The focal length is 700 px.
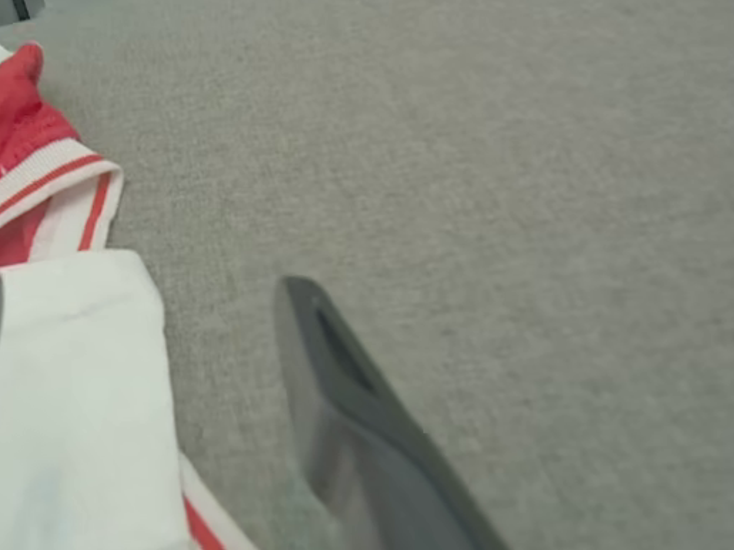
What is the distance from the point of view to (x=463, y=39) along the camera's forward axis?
26.0 centimetres

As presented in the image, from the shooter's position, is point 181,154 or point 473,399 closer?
point 473,399

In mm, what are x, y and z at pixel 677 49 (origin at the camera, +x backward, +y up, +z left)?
(-253, 72, -94)

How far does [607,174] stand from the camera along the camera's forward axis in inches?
8.09

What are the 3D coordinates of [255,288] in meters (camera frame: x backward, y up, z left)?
(-0.171, -0.003, 0.027)

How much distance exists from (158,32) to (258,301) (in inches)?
6.51

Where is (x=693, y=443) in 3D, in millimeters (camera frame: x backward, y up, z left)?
(-152, -31, -58)

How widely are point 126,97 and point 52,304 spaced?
109 mm

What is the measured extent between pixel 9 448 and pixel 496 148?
153 millimetres

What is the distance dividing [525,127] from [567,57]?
4.5cm

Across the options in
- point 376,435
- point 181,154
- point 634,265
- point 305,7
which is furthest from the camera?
point 305,7

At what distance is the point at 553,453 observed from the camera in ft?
0.484

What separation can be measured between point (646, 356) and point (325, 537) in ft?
0.254

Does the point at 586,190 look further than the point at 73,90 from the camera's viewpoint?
No

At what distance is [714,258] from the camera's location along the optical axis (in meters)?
0.186

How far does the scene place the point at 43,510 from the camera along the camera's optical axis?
121mm

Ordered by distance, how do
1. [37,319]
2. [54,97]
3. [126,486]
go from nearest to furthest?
1. [126,486]
2. [37,319]
3. [54,97]

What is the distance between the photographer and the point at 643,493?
0.144 metres

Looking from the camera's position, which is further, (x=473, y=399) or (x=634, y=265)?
(x=634, y=265)

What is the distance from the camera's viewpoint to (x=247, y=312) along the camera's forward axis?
16.6cm

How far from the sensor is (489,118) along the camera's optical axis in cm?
22.3

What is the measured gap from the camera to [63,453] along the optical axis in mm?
130

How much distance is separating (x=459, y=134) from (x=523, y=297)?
64 mm
